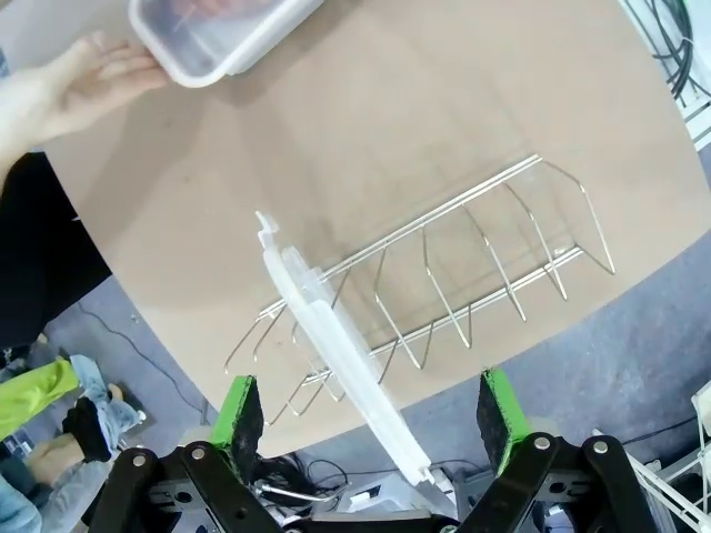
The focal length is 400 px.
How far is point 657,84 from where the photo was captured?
0.831ft

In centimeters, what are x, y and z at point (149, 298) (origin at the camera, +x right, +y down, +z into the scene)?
(-23.9, 3.4, 42.8)

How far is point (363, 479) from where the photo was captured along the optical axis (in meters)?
1.694

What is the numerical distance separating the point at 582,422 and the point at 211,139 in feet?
5.356

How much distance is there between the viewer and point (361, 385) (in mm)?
209

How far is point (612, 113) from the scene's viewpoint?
10.78 inches

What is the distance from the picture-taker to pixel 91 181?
39.1 cm

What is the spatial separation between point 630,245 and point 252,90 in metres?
0.369

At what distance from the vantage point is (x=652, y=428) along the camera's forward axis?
51.33 inches

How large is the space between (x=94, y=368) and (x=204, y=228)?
1.994 m

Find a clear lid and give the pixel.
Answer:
[334, 339]

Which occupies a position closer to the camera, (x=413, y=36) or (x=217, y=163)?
(x=413, y=36)

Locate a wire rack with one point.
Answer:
(467, 267)

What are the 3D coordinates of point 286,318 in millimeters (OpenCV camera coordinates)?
(-68, 49, 398)

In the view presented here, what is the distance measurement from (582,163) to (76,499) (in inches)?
105.68

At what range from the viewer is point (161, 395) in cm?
178.2

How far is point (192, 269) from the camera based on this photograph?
402 millimetres

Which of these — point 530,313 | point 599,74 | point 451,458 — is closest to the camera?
point 599,74

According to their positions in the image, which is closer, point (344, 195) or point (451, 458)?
point (344, 195)
